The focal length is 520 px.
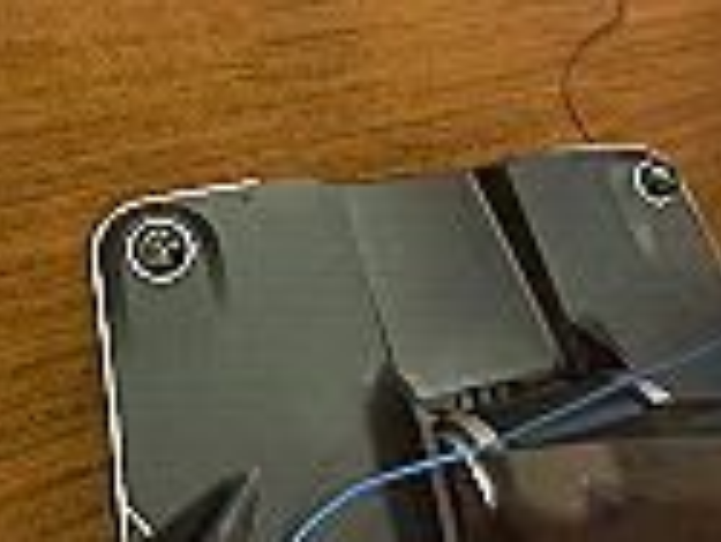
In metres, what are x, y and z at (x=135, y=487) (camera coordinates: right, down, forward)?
(-0.166, 0.160, 0.378)

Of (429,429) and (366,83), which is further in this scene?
(366,83)

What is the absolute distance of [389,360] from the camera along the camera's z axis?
44.9 cm

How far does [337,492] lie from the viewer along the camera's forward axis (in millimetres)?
400

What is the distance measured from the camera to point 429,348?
1.605 feet

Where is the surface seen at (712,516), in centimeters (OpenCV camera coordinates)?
(14.9, 10.4, 23.0)

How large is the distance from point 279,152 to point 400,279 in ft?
0.633

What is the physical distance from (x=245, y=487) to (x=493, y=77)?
0.679 meters

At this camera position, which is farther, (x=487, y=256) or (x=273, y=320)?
(x=487, y=256)

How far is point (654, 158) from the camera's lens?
2.059 feet

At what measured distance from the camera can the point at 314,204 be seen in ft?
1.628

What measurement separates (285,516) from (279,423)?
0.218 feet

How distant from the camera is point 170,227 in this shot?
43.8 cm

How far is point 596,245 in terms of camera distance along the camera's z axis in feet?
1.870

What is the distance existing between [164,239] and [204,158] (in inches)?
5.10

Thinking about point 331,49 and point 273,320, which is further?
point 331,49

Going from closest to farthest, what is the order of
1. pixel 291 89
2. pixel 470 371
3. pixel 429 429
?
pixel 429 429 < pixel 470 371 < pixel 291 89

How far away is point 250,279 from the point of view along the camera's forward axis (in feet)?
1.468

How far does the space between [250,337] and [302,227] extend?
114 mm

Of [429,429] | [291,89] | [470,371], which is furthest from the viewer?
[291,89]

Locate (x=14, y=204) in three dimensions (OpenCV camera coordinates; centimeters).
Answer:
(-33.9, -6.5, 49.6)

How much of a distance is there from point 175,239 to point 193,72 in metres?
0.303

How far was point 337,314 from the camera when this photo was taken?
0.453m
